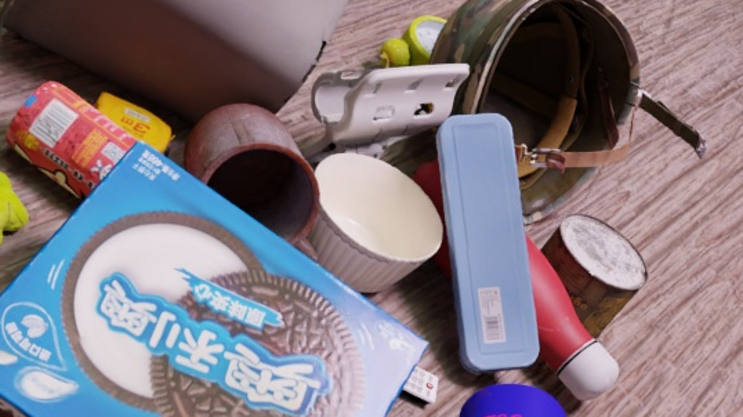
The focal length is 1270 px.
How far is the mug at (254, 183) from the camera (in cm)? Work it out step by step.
Opposite edges: (193, 127), (317, 214)
Real span across the view ≈ 11.4 cm
Span in pixels = √((317 − 193)² + (214 − 127)²) = 151 px
Depth = focal length × real span / span in pixels = 1270 × 11.4 / 151 = 95.9 cm
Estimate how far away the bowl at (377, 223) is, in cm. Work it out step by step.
Opposite edges: (369, 156), (369, 293)
Real span across the view ≈ 11.0 cm
Span in pixels = 293 − 156 = 137 px
Depth = focal length × real span / span in pixels = 1270 × 11.0 / 137 = 102.0 cm
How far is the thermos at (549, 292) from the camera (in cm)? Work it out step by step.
Opposite edges: (433, 158), (600, 393)
Real span across the view ≈ 24.0 cm
Span in pixels = √((600 − 433)² + (393 − 158)²) = 288 px
Depth = focal length × real span / span in pixels = 1270 × 24.0 / 288 = 105.8 cm
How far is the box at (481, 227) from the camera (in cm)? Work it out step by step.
Opposite edges: (471, 114), (502, 370)
Real span across the view ≈ 20.8 cm
Span in pixels = √((502 − 471)² + (370 − 114)²) = 258 px
Depth = focal length × real span / span in pixels = 1270 × 20.8 / 258 = 102.4 cm
